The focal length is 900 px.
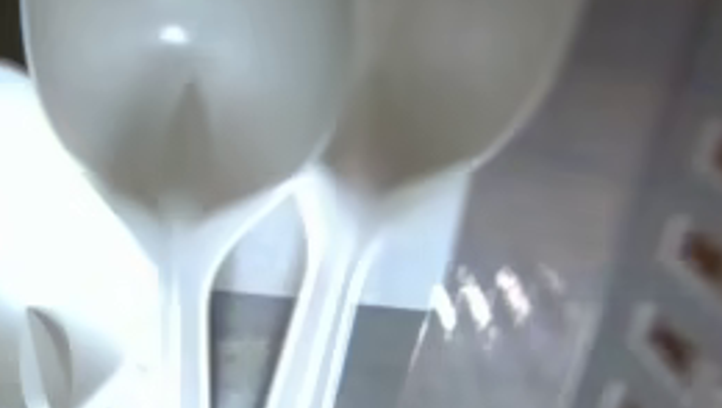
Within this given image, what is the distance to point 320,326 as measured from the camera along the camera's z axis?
0.475 feet

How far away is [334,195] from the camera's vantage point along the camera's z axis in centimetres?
12.8

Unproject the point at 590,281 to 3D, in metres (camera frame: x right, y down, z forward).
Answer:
(0.034, 0.012, 0.150)

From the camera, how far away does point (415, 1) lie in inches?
4.41

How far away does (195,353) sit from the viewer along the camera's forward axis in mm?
141

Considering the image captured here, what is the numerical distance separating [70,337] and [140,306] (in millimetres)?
12

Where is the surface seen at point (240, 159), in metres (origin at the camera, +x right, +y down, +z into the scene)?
(-0.015, -0.005, 0.111)

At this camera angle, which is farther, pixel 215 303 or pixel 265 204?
pixel 215 303

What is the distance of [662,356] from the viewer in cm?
13.3

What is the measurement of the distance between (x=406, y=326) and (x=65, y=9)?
7.6 cm

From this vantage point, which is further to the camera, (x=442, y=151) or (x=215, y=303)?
(x=215, y=303)

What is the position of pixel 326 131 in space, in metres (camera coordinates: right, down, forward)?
(-0.005, -0.009, 0.113)

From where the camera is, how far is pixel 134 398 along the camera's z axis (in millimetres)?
143

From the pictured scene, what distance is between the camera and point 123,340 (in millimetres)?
133

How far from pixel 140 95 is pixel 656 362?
0.079 m

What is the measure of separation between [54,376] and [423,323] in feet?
0.194

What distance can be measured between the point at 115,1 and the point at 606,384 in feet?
0.306

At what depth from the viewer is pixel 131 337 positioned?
133 millimetres

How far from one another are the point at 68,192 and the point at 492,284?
0.069 meters

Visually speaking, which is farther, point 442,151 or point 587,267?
point 587,267

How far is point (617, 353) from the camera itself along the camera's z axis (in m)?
0.145
